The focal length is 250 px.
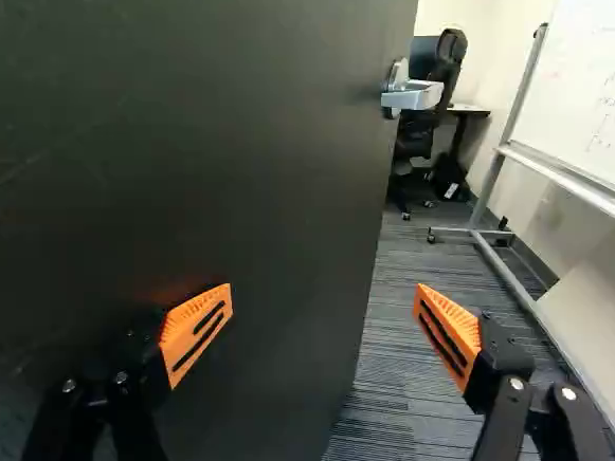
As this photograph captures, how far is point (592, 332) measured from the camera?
91.8cm

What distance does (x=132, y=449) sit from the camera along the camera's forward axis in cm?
7.9

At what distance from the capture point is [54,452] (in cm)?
7.7

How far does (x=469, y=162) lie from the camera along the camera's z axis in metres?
2.383

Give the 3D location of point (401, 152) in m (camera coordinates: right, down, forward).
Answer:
(0.719, -0.594, 1.910)

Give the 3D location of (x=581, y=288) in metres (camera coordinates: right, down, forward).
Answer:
(1.169, 0.245, 1.012)

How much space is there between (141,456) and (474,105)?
308.1 centimetres

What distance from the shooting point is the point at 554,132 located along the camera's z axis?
1068 mm

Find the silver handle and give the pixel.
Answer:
[413,98]

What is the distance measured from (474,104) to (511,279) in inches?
74.22

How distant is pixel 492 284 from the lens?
1.396 m

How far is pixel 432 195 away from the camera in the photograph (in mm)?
2489

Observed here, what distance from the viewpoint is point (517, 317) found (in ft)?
3.940

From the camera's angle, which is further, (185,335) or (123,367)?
(185,335)

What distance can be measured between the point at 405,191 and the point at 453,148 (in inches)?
26.92

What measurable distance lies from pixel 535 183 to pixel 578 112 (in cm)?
70.4

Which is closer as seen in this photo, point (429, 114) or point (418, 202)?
point (429, 114)

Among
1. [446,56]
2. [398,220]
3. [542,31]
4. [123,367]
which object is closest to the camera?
[123,367]
